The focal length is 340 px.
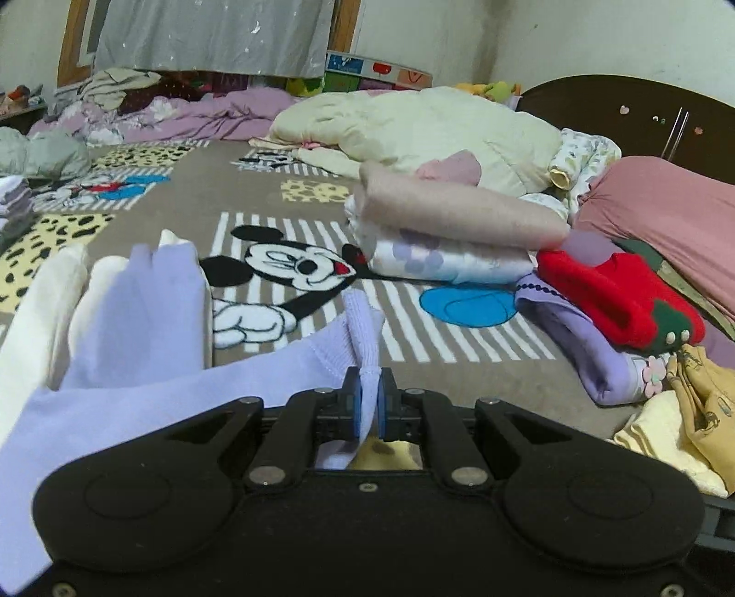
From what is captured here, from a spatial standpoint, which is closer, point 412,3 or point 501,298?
point 501,298

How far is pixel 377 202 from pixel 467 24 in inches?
68.13

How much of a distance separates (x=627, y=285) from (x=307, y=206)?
486mm

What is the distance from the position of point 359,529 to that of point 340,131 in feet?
2.936

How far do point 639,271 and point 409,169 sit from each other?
49.0 centimetres

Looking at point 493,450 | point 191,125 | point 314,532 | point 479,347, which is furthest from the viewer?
point 191,125

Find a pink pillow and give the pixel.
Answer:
(666, 215)

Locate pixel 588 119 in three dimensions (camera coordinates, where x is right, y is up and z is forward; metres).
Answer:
(0.713, 0.577, 0.838)

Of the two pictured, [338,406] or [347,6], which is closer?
[338,406]

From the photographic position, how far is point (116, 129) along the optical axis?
2.801 feet

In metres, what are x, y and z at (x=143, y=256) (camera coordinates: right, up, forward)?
(-0.218, 0.038, 0.277)

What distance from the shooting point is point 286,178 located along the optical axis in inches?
26.69

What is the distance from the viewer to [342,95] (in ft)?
3.018

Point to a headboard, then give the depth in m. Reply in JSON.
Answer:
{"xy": [634, 110], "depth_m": 0.676}

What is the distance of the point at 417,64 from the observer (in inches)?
55.46

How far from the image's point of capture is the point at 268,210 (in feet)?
1.650

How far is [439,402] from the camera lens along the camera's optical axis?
9.7 centimetres

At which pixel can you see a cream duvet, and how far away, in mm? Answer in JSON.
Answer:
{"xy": [413, 129], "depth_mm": 711}

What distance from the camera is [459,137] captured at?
69.8 cm

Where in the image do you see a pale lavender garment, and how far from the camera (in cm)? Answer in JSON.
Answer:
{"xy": [138, 330], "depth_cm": 21.6}

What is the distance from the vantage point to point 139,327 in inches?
8.61

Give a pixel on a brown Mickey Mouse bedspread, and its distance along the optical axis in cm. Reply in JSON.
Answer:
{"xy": [284, 192], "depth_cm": 58.7}
